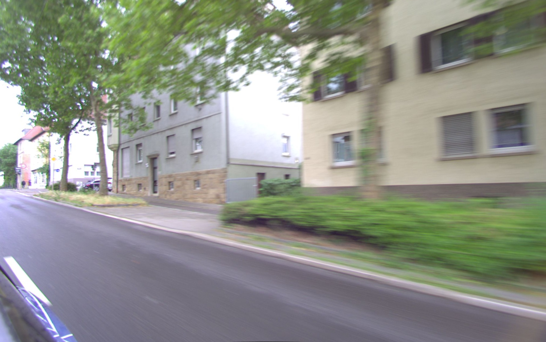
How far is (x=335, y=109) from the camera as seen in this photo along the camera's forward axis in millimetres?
12212

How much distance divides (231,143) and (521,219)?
15.1m

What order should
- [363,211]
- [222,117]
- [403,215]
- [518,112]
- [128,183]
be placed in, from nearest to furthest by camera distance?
[403,215]
[363,211]
[518,112]
[222,117]
[128,183]

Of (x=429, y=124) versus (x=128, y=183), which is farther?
(x=128, y=183)

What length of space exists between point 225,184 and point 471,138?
1217cm

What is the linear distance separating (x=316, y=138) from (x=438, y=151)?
4872mm

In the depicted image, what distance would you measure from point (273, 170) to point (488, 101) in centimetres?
1341

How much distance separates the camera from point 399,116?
34.3 feet

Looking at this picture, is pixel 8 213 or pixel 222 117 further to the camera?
pixel 222 117

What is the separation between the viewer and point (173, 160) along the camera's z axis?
20.8 meters

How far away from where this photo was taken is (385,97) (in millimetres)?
5793

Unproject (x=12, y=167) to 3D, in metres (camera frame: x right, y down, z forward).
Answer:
(-65.62, -0.73, 72.52)

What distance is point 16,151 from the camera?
71.3 meters

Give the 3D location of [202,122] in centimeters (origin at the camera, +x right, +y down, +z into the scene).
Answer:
(-434, -301, 1854)

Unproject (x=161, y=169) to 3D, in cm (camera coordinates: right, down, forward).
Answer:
(-833, -5, 2193)

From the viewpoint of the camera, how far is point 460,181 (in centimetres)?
916

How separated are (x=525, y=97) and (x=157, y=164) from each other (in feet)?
70.1

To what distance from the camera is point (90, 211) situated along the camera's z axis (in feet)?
40.4

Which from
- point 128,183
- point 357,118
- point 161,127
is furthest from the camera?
point 128,183

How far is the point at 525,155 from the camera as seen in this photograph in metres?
8.14

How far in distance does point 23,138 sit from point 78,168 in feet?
129

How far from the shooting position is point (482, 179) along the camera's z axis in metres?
8.79

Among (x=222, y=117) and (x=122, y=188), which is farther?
(x=122, y=188)
